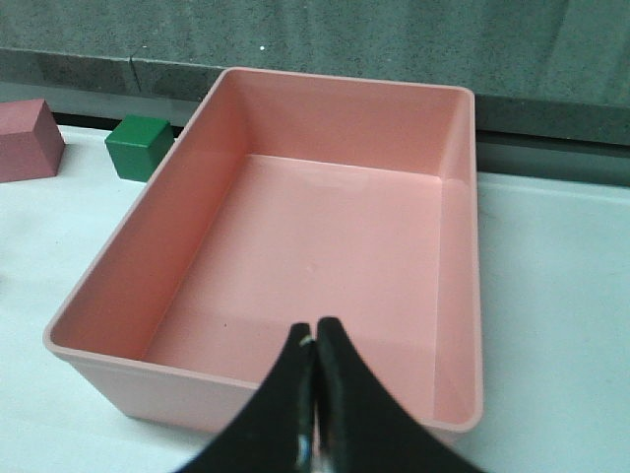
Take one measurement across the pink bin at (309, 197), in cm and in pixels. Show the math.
True size ≈ 24.0 cm
Opposite edges: (108, 244), (476, 260)
Size in the image = √((476 − 108)² + (260 − 244)²) = 368 px
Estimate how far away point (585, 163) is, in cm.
50.3
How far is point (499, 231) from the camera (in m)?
0.466
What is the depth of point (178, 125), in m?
0.562
